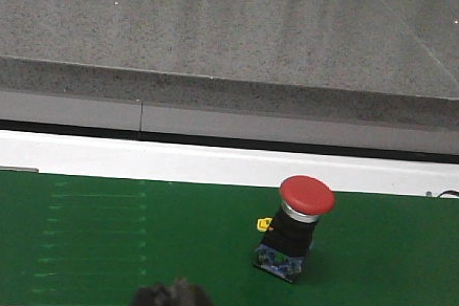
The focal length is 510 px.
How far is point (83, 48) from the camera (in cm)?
59.7
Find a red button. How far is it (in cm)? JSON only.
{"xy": [305, 194], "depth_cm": 35.9}
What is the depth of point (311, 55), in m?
0.652
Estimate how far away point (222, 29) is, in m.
0.687
